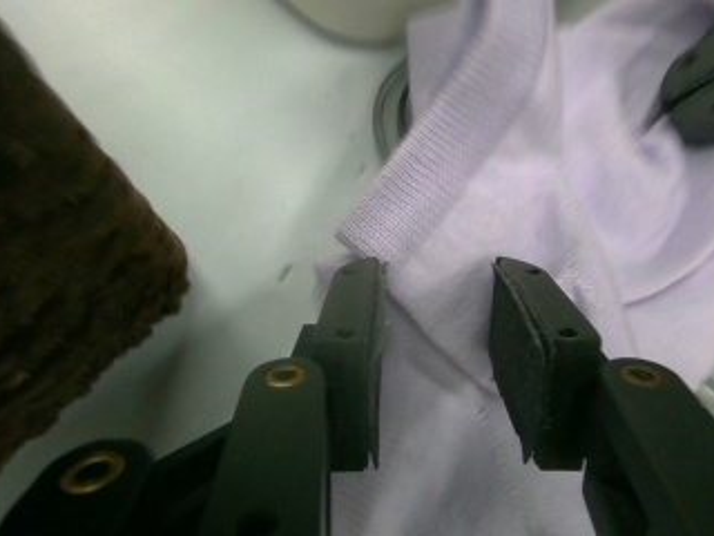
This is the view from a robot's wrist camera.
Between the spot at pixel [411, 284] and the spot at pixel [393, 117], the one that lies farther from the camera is the spot at pixel [393, 117].
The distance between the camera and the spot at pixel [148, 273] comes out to 94 mm.
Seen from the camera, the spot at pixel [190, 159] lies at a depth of 127 mm.
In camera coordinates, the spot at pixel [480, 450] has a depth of 92 mm.
